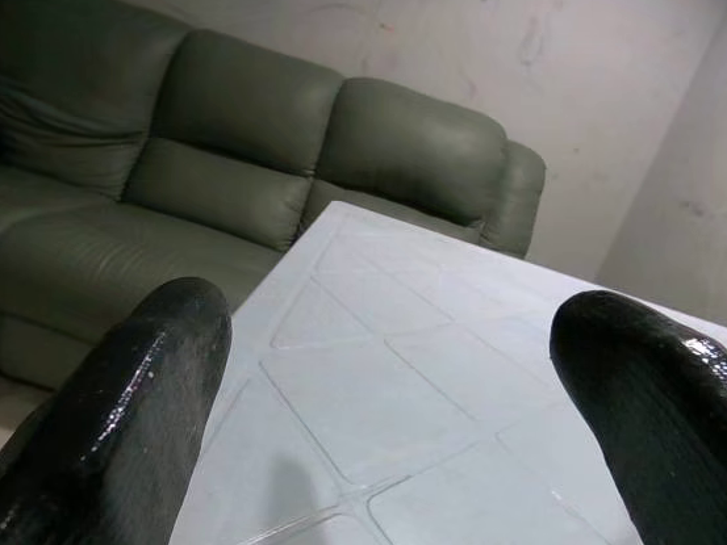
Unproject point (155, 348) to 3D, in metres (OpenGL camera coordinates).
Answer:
(-0.028, -0.010, -0.071)

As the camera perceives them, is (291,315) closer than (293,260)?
Yes

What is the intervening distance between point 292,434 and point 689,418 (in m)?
0.223

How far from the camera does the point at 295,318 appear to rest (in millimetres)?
397

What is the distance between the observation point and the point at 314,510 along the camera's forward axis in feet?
0.737

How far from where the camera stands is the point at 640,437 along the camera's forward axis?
0.077 m

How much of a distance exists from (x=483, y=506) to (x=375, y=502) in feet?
0.193

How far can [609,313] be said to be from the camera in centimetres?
8.9

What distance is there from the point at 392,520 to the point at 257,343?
0.487 feet

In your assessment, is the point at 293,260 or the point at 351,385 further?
the point at 293,260

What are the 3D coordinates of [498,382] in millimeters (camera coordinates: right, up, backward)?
(102, -83, -405)

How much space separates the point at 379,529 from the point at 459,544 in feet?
0.121

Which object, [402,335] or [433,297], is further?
[433,297]

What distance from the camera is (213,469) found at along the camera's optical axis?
8.94 inches

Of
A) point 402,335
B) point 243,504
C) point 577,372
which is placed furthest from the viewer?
point 402,335

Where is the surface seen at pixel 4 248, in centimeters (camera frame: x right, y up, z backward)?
(-68.5, 4.5, -100.6)

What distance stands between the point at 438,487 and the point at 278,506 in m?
0.086

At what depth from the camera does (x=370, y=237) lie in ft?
2.306

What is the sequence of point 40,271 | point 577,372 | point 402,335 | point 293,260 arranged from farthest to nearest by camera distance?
point 40,271 → point 293,260 → point 402,335 → point 577,372

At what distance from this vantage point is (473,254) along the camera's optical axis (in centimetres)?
79.8

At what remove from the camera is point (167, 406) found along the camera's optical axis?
0.234 ft

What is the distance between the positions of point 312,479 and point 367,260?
0.378m

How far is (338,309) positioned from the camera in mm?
441
